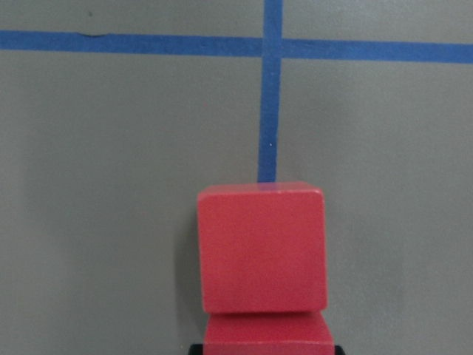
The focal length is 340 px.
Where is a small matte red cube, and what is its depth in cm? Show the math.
Position in the image: (266, 335)
Edge pixels: (206, 333), (329, 333)
Apparent size = 329 − 206 = 123 px
Real size ≈ 4.7 cm
Distance = focal length × real size ÷ apparent size = 340 × 4.7 ÷ 123 = 13.0 cm
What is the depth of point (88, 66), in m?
0.18
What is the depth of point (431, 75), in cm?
17.9
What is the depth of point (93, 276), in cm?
19.3
